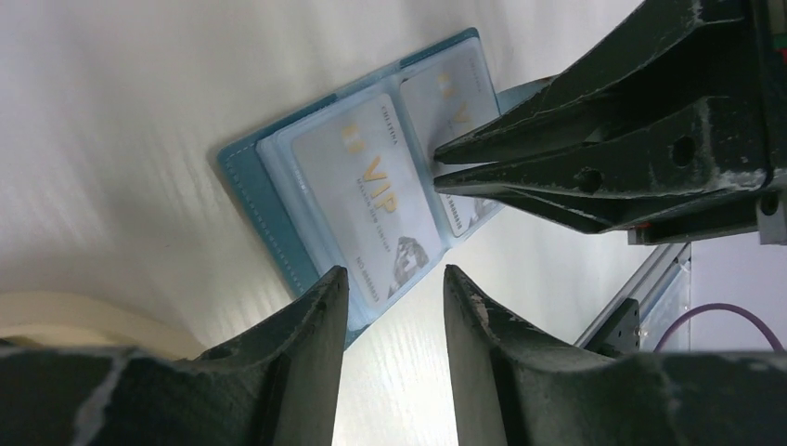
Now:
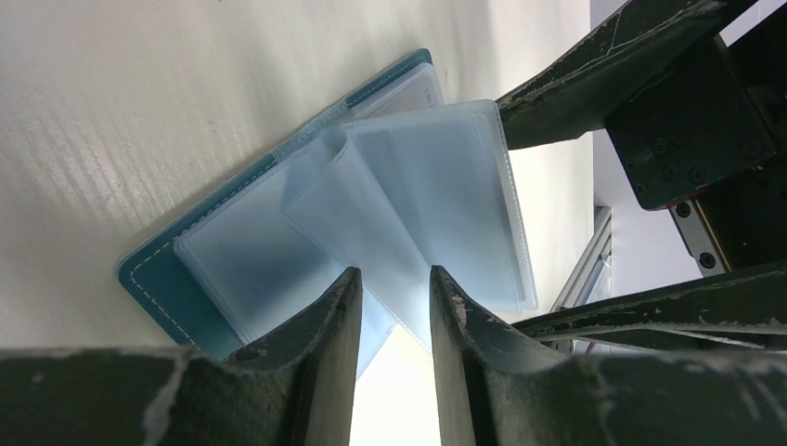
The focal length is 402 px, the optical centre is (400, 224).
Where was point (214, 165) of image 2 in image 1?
[299, 98]
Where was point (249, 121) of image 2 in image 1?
[325, 69]
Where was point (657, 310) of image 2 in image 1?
moved
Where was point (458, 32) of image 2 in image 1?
[505, 16]
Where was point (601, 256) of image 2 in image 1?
[678, 260]
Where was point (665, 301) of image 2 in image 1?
moved
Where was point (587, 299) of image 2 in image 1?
[657, 301]
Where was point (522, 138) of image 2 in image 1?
moved
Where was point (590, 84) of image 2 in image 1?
moved
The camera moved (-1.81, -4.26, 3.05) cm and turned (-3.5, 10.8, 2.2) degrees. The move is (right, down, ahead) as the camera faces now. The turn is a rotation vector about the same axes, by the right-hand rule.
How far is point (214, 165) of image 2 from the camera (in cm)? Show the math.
Same point in image 1: (299, 98)
Lens distortion: small
Corrected for the turn = (299, 98) rotated by (3.5, -10.8, -2.2) degrees = (204, 66)
Shift in y = 66 - 165 = -99 px
Pixels from centre = 66 - 224 = -158 px
Depth = (focal length × move down - pixels from centre × move ahead) / shift = (402 × (-4.26) - (-158) × 3.05) / (-99) = (-1712.52 - (-481.9)) / (-99) = -1230.62 / (-99) = 12.4 cm
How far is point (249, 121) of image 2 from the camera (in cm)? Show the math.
Same point in image 1: (325, 69)
Lens distortion: small
Corrected for the turn = (325, 69) rotated by (3.5, -10.8, -2.2) degrees = (232, 35)
Shift in y = 35 - 121 = -86 px
Pixels from centre = 35 - 224 = -189 px
Depth = (focal length × move down - pixels from centre × move ahead) / shift = (402 × (-4.26) - (-189) × 3.05) / (-86) = (-1712.52 - (-576.45)) / (-86) = -1136.07 / (-86) = 13.2 cm
